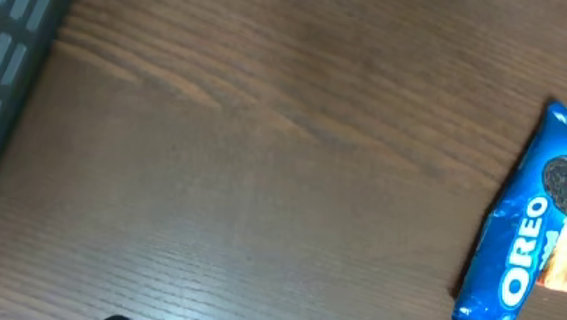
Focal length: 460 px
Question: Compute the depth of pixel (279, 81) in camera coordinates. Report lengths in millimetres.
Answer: About 360mm.

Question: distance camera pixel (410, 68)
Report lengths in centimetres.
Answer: About 36.1cm.

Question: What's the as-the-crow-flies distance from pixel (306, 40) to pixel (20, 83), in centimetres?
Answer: About 19.6cm.

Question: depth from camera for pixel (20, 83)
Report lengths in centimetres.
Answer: About 32.7cm.

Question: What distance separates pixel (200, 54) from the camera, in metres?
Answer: About 0.361m.

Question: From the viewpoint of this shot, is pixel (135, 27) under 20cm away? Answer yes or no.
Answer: No.

